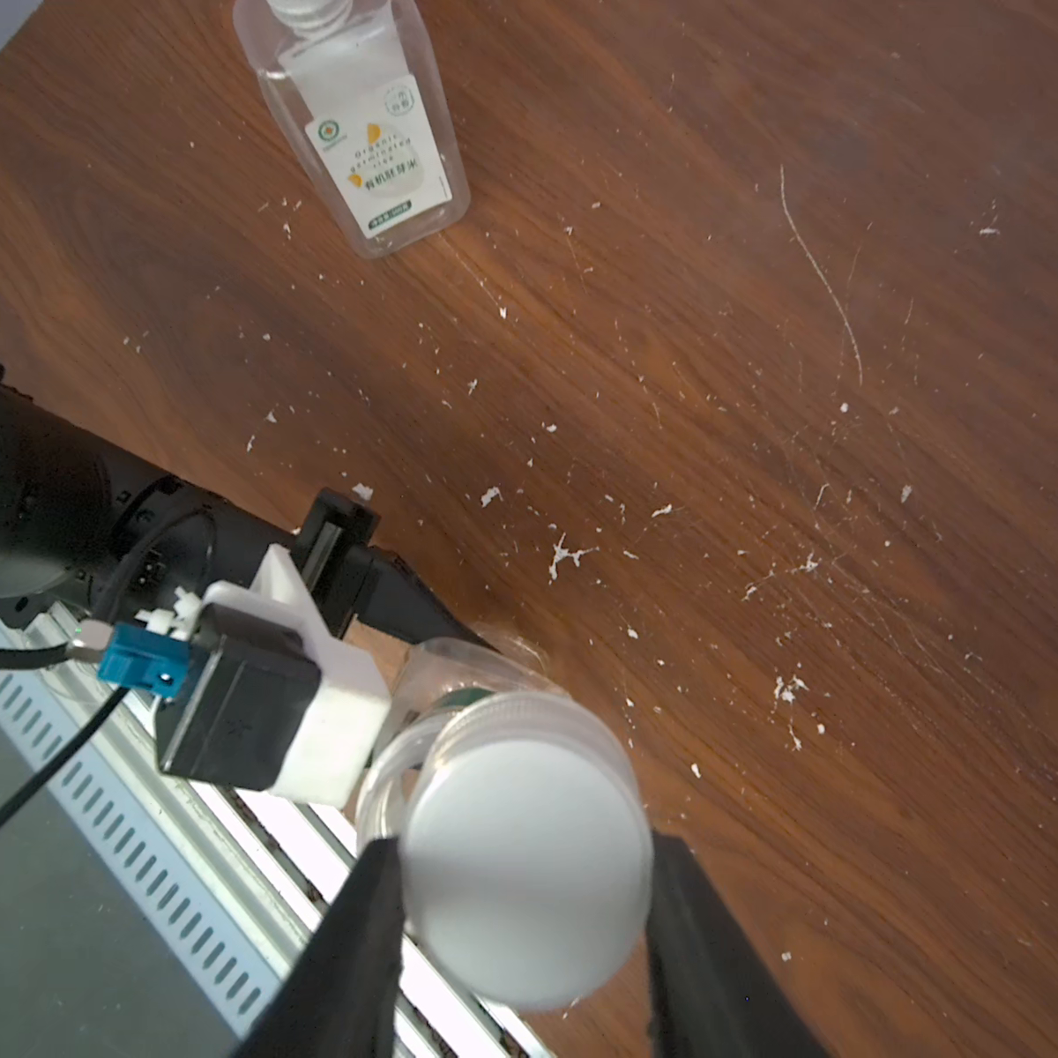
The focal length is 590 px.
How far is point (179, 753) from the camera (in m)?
0.146
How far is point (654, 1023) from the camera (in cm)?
9.0
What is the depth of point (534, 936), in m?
0.086
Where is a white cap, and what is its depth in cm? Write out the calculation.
Location: (525, 835)
Opposite edges: (400, 849), (651, 849)
Size in the image = 651 − 400 = 251 px
Real size ≈ 3.7 cm
Depth = focal length × real size ÷ size in the image = 590 × 3.7 ÷ 251 = 8.7 cm
